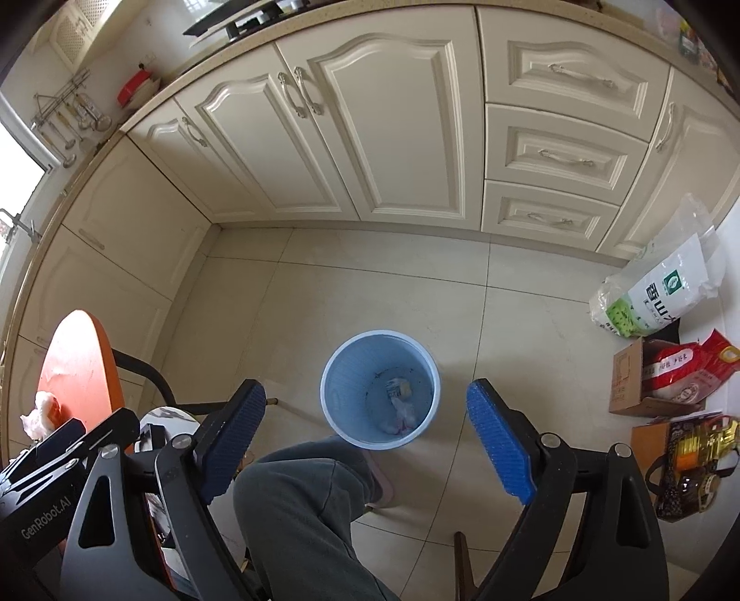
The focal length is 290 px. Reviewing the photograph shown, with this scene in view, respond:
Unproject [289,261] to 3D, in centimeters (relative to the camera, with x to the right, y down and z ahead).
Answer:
(-28.0, -16.2, 104.4)

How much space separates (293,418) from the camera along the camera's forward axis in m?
0.798

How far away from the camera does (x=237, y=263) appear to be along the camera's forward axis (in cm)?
112.7

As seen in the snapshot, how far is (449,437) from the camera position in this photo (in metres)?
0.666

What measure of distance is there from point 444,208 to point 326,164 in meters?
0.353

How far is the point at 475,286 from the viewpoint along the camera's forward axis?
31.98 inches

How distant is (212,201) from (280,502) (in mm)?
1130

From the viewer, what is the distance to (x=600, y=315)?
0.628 metres

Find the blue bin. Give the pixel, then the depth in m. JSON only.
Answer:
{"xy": [332, 393], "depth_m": 0.583}

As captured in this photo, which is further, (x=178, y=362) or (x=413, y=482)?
(x=178, y=362)

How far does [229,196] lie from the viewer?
96.8 centimetres

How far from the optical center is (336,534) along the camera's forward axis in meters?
0.300

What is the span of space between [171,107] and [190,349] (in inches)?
36.10

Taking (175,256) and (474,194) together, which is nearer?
(474,194)

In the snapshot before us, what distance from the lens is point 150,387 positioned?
0.955m

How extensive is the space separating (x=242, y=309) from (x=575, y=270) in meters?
1.186

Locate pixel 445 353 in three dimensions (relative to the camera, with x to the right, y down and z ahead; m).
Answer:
(0.228, 0.136, 0.763)

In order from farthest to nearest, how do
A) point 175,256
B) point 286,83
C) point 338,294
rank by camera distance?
point 175,256 → point 338,294 → point 286,83
